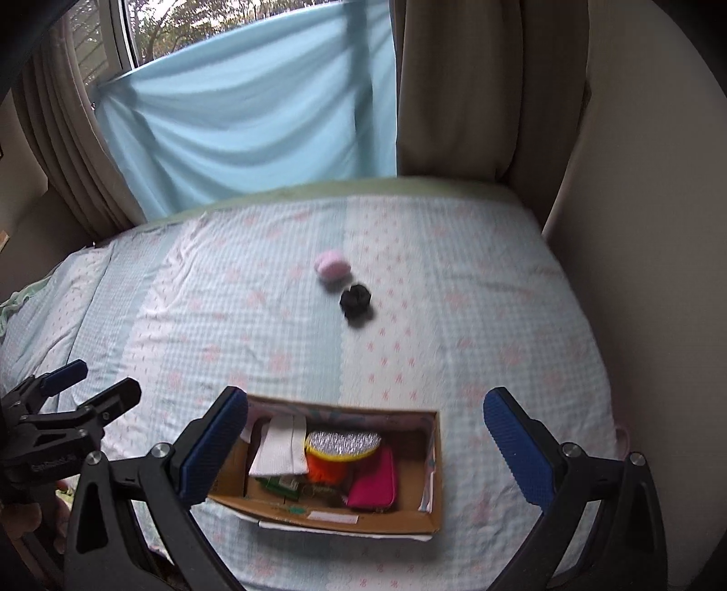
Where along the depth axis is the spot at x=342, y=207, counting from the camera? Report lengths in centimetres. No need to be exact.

Measured from the camera, the spot at x=342, y=207 is 73 cm away.

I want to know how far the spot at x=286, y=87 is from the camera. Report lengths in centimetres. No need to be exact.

The camera is separated from the spot at x=286, y=87 by 71 cm.

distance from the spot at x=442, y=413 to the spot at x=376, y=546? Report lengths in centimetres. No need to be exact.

As the crow flies, the spot at x=442, y=413 to the spot at x=376, y=546 is 25 cm.

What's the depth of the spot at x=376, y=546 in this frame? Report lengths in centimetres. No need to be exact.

The camera's distance to the spot at x=376, y=546 comes out to 31 cm.

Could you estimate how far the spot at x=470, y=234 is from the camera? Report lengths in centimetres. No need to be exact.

In camera coordinates, the spot at x=470, y=234 has a depth of 64 cm.

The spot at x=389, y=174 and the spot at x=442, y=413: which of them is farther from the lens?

Of the pair the spot at x=389, y=174 and the spot at x=442, y=413, the one farther out is the spot at x=389, y=174.

